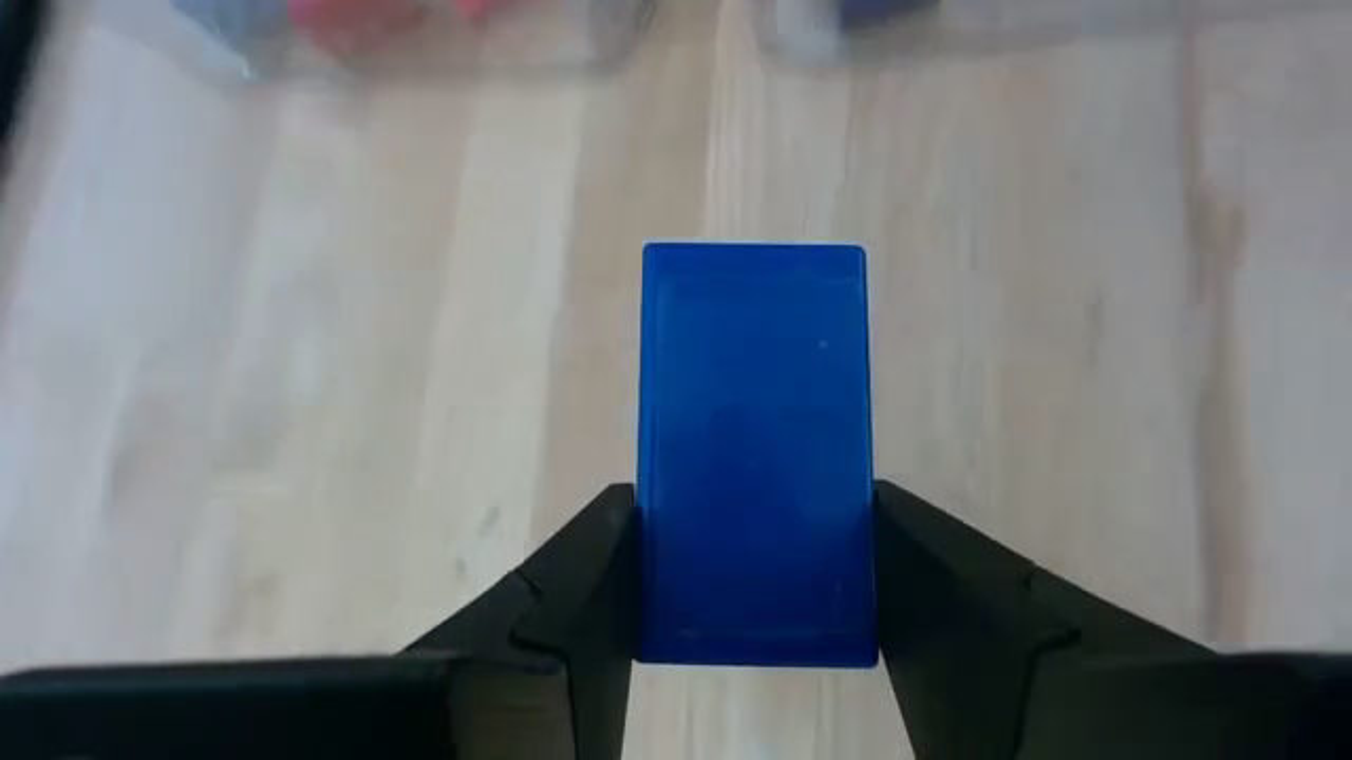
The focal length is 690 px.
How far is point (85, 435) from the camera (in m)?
0.279
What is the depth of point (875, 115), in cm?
21.5
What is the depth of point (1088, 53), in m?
0.201
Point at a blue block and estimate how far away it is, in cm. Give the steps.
Pixel: (755, 457)
Edge pixels: (752, 244), (758, 666)
Apparent size = √((758 − 752)² + (666 − 244)²) = 422 px
Real size ≈ 6.3 cm
Distance from the camera = focal length × real size / apparent size = 690 × 6.3 / 422 = 10.3 cm
